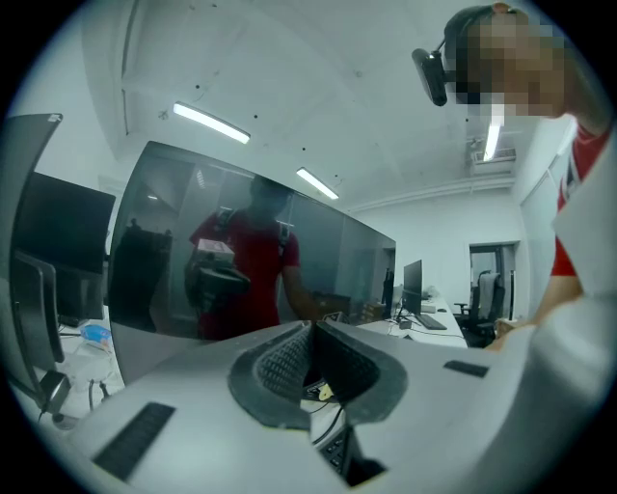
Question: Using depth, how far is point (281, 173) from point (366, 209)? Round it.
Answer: about 2.3 meters

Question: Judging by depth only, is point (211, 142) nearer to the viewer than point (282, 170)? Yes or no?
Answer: yes

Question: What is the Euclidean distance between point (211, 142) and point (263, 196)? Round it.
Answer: about 3.4 meters

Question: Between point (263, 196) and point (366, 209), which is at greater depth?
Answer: point (366, 209)

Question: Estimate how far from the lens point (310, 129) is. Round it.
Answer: about 2.1 meters

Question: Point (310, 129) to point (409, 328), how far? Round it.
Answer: about 3.0 meters

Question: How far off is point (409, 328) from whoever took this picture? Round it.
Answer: about 0.8 meters

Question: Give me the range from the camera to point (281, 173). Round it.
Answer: about 3.2 meters

